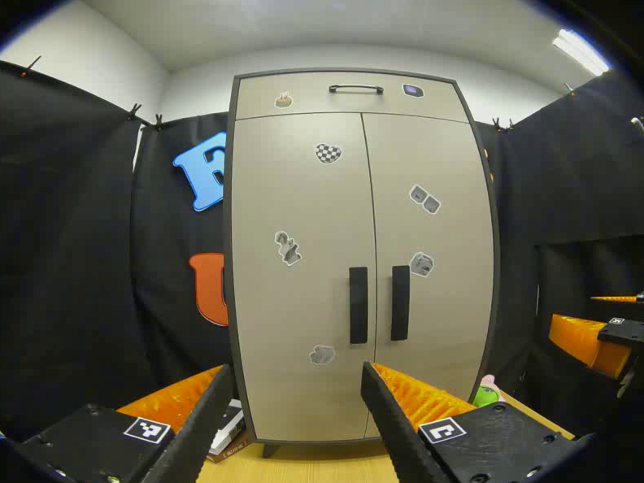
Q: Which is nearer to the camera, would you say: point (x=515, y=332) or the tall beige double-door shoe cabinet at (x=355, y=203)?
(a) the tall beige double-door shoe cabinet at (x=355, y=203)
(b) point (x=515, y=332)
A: a
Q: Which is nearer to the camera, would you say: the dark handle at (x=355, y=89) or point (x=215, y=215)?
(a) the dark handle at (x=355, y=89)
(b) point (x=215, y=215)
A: a
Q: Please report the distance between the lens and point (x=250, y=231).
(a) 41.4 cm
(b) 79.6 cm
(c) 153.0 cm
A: a
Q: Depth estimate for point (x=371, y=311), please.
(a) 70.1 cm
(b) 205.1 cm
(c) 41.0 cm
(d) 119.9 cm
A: c
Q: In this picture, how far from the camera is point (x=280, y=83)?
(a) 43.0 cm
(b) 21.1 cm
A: a
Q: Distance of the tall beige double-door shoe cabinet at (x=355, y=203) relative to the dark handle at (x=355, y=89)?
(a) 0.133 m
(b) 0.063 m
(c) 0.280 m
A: c
